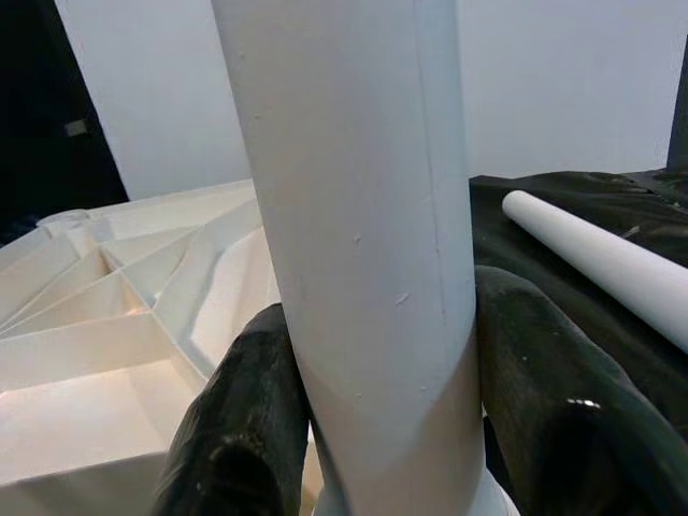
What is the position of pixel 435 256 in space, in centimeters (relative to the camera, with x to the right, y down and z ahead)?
(1.3, 0.1, 6.4)

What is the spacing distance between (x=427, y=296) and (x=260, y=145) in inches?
1.31

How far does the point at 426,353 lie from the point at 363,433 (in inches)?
0.71

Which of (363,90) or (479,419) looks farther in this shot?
(479,419)

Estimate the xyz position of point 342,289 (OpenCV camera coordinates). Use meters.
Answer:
(0.000, 0.006, 0.064)

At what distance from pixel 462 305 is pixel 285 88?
4.3 cm

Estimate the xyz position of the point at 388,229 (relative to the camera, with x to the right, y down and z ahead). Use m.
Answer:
(0.006, -0.003, 0.061)

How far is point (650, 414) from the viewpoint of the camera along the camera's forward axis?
5.6 centimetres

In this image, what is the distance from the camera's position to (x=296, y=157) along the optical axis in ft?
0.199

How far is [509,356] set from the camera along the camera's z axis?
0.207 feet

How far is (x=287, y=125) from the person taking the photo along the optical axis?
0.060 m

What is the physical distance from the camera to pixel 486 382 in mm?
71

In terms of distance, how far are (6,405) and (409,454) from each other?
0.275 metres

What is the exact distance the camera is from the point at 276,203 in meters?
0.065

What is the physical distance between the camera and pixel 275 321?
0.249 feet

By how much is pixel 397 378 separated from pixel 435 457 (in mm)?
18

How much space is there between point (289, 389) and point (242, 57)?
0.165 feet

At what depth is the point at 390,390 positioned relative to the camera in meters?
0.068

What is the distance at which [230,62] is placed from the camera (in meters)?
0.062
